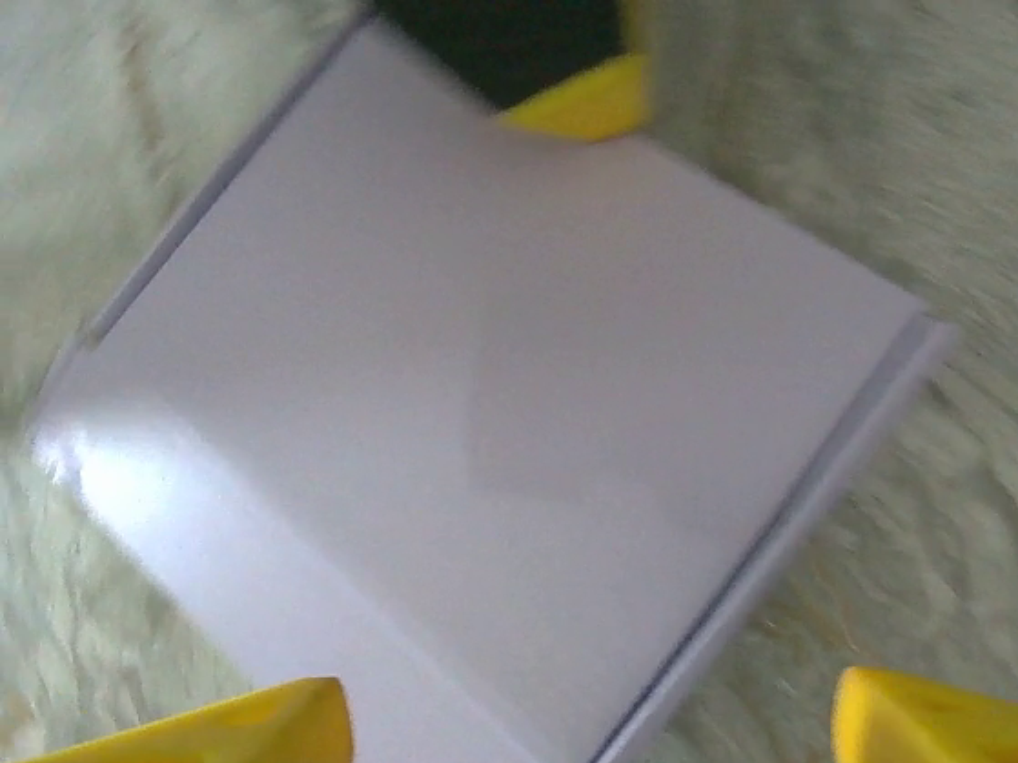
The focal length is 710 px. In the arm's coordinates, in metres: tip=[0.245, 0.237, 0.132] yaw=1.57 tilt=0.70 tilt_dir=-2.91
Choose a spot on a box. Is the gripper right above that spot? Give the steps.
Box: at (494, 419)
Going straight down, the gripper lands at: (655, 664)
Error right in the picture ≈ -0.038 m
Error up in the picture ≈ 0.061 m
Picture right, in the arm's axes = (cos(yaw), sin(yaw)) = (cos(1.57), sin(1.57)) = (0.001, 1.000)
Picture up, in the arm's axes = (-sin(yaw), cos(yaw)) = (-1.000, 0.001)
Move = error right · picture right + error up · picture up = -0.038 · (0.001, 1.000) + 0.061 · (-1.000, 0.001) = (-0.061, -0.038) m
Goal = tip + move = (0.245, 0.237) + (-0.061, -0.038) = (0.184, 0.199) m
Length of the move = √((-0.061)² + (-0.038)²) = 0.072 m
Lined up (within 0.02 m)? 0.072 ≥ 0.02, so no
